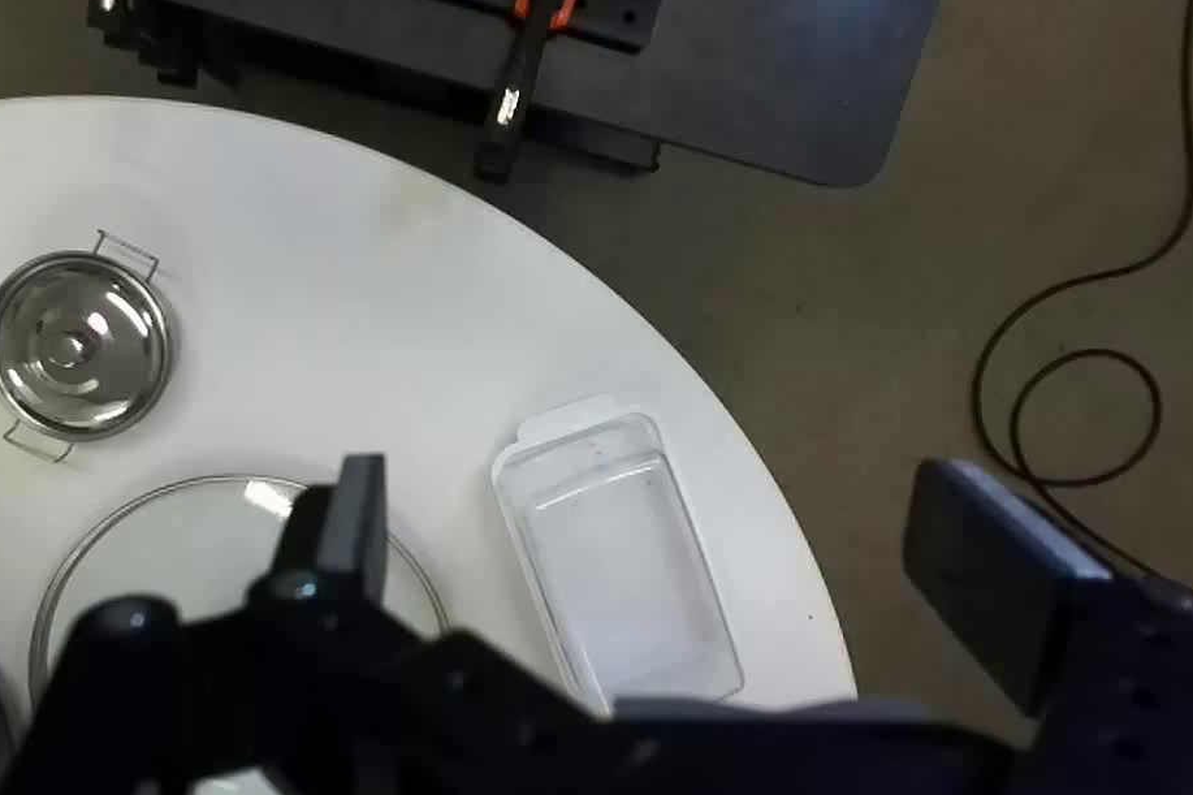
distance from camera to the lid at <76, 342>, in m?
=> 0.498m
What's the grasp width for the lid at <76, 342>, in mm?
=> 96mm
